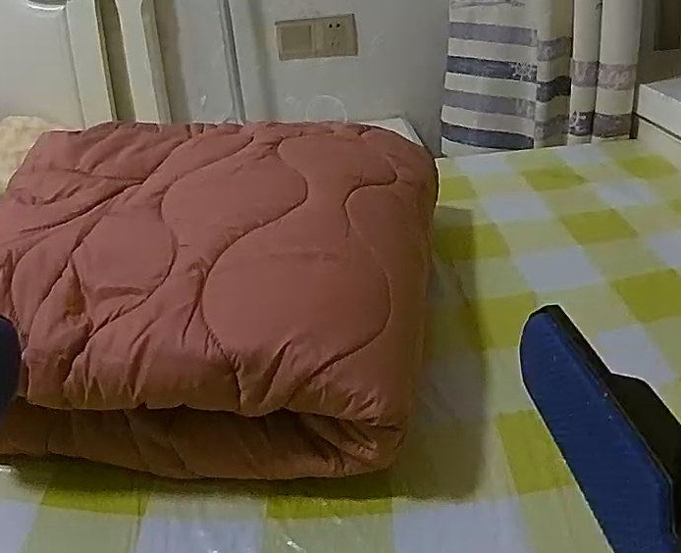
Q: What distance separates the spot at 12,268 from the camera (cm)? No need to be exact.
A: Approximately 26 cm.
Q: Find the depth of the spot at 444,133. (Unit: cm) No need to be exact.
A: Approximately 107 cm.
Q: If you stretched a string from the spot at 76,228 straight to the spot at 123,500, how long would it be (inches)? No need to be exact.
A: Approximately 6 in.
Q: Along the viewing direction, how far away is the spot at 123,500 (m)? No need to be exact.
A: Approximately 0.27 m.
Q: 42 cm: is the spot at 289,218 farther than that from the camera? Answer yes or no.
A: No.
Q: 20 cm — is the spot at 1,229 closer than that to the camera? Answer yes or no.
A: No.
